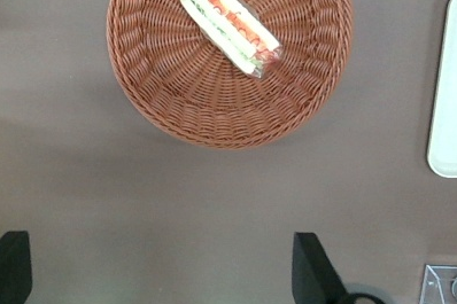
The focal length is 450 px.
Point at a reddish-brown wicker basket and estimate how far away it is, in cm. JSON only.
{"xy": [173, 73], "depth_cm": 59.1}
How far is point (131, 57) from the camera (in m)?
0.56
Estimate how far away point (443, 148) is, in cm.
61.4
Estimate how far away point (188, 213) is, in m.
0.66
